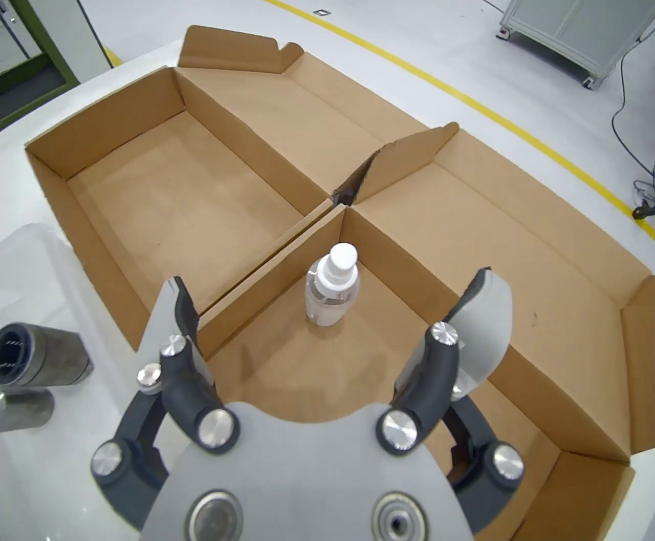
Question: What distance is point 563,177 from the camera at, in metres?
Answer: 1.210 m

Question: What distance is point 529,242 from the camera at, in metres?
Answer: 0.295 m

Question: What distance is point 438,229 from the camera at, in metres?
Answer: 0.250 m

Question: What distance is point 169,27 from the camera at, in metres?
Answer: 1.715 m

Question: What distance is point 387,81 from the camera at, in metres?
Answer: 1.464 m

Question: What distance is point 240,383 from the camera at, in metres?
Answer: 0.233 m

